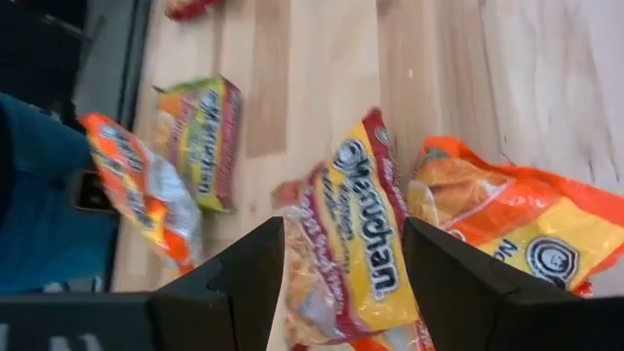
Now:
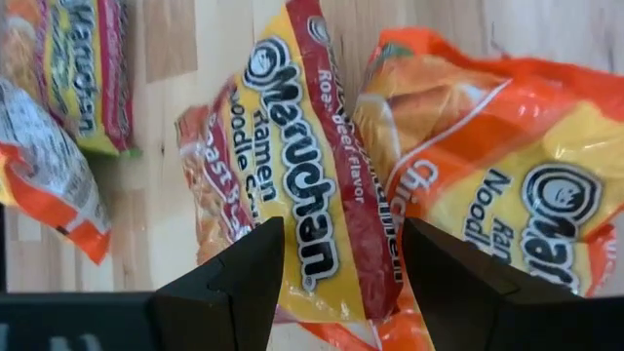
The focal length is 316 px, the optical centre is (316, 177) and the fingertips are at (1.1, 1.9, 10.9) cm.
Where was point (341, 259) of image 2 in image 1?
[400, 279]
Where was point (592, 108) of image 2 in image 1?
[570, 203]
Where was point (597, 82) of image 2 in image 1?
[572, 186]
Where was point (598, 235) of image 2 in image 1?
[580, 289]
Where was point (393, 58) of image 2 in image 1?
[434, 158]
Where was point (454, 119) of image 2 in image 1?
[476, 203]
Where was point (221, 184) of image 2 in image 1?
[311, 234]
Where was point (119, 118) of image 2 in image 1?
[226, 185]
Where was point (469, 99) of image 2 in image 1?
[486, 191]
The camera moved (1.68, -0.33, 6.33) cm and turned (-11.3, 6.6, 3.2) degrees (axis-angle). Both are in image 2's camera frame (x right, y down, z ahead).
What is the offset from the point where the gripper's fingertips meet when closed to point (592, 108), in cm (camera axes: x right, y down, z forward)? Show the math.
Same point in image 1: (570, 203)
Lens distortion: small
With the camera's turn undone = (570, 203) rotated by (11.3, -6.6, -3.2) degrees = (516, 129)
Disparity in x = 516 - 592 = -76 px
Pixels from centre = 516 - 316 = 200 px
Depth = (focal length × move right - pixels from centre × move ahead) / disparity = (316 × 1.68 - 200 × 6.33) / (-76) = (530.88 - 1266) / (-76) = -735.12 / (-76) = 9.7 cm
Right of the camera = (x - centre x) × depth / focal length = (592 - 316) × 9.7 / 316 = 8.5 cm
Down from the camera = (y - centre y) × depth / focal length = (108 - 177) × 9.7 / 316 = -2.1 cm
Offset = (right, down, depth) - fingertips = (8.5, -2.1, 9.7) - (1.1, 1.9, 10.9) = (7.4, -4.0, -1.2) cm
Would closing now pinch that exact spot? no
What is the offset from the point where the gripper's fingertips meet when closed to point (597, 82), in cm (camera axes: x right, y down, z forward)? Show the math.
Same point in image 1: (572, 186)
Lens distortion: small
With the camera's turn undone = (572, 186) rotated by (11.3, -6.6, -3.2) degrees = (519, 112)
Disparity in x = 519 - 597 = -78 px
Pixels from centre = 519 - 316 = 203 px
Depth = (focal length × move right - pixels from centre × move ahead) / disparity = (316 × 1.68 - 203 × 6.33) / (-78) = (530.88 - 1284.99) / (-78) = -754.11 / (-78) = 9.7 cm
Right of the camera ≈ 8.8 cm
Down from the camera ≈ -2.9 cm
Offset = (right, down, depth) - fingertips = (8.8, -2.9, 9.7) - (1.1, 1.9, 10.9) = (7.7, -4.8, -1.2) cm
Would closing now pinch that exact spot? no
